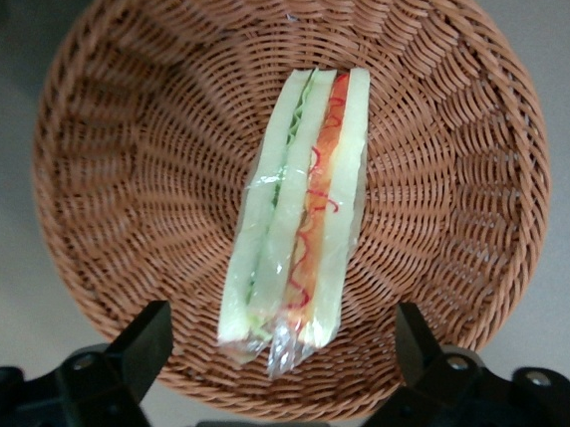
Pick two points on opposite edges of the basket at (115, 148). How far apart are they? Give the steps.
Real size ≈ 29.0 cm
Opposite edges: (34, 184), (550, 184)
Size in the image = 550 - 34 = 516 px
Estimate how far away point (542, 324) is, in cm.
29.0
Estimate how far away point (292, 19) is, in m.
0.231
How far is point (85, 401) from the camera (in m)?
0.085
